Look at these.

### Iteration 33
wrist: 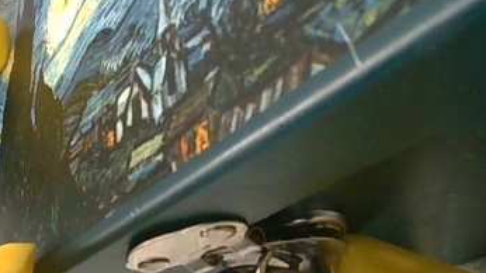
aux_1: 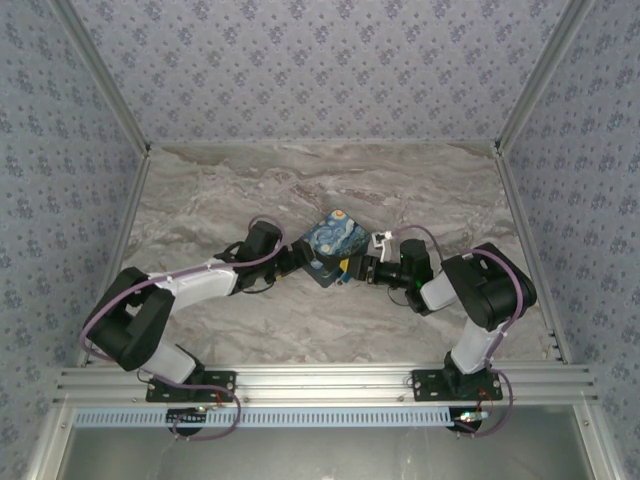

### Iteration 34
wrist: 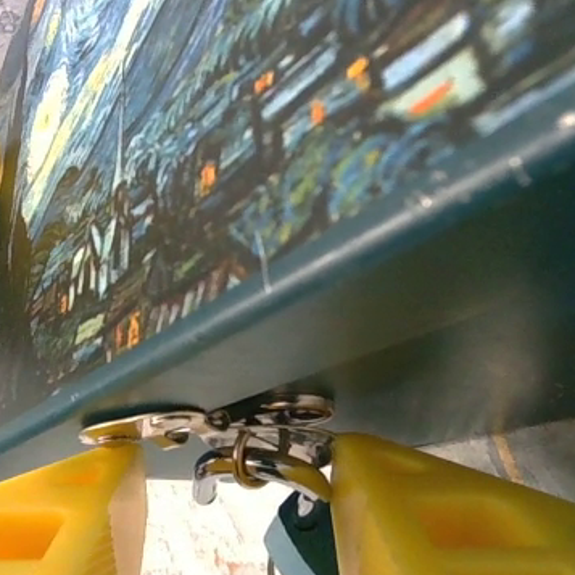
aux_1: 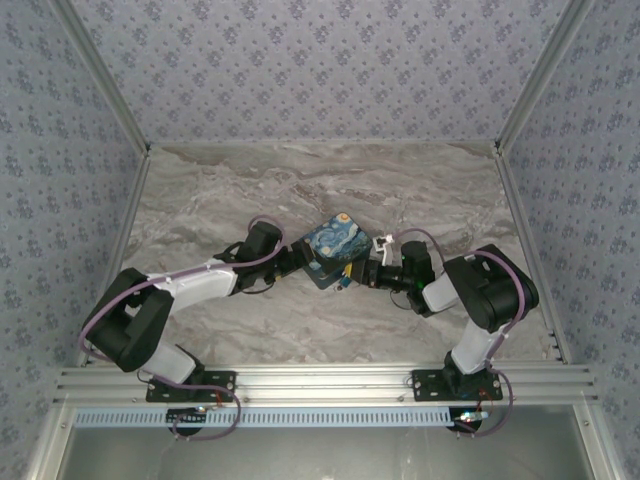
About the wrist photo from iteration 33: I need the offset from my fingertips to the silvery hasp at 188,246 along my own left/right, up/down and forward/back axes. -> Move 0.0 inches to the right, 0.7 inches up and 0.6 inches back.
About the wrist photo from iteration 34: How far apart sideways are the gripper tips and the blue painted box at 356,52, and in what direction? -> Just about 0.3 inches to the right.
